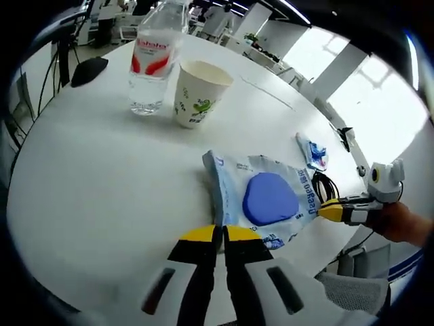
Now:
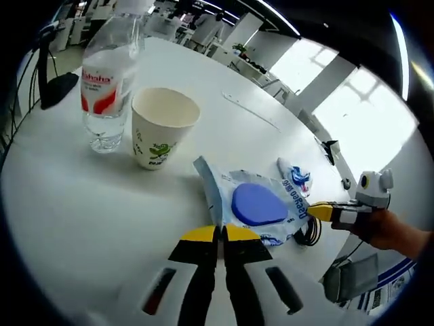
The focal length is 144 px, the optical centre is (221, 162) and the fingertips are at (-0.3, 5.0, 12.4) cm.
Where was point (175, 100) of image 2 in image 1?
[212, 70]
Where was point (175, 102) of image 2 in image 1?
[213, 72]
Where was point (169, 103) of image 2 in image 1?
[207, 73]
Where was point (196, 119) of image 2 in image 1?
[231, 83]
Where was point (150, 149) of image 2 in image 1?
[194, 104]
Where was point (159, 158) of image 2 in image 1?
[199, 115]
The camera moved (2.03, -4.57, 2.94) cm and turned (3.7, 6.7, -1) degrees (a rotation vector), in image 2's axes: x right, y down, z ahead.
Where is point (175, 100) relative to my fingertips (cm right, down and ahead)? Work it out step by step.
Match in image 1: (212, 70)
Lens distortion: too large to triangulate
Depth ≈ 14.8 cm
Right of the camera ≈ -5.3 cm
Down from the camera ≈ -7.2 cm
Offset = (right, down, depth) - fingertips = (-5.3, -7.2, 14.8) - (-0.3, 5.0, 12.4) = (-5.0, -12.2, 2.4) cm
Would the fingertips close on that exact spot? no
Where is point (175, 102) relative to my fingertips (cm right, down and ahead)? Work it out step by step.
Match in image 1: (213, 72)
Lens distortion: too large to triangulate
Depth ≈ 14.9 cm
Right of the camera ≈ -5.2 cm
Down from the camera ≈ -6.9 cm
Offset = (right, down, depth) - fingertips = (-5.2, -6.9, 14.9) - (-0.3, 5.0, 12.4) = (-4.9, -11.9, 2.5) cm
Would the fingertips close on that exact spot? no
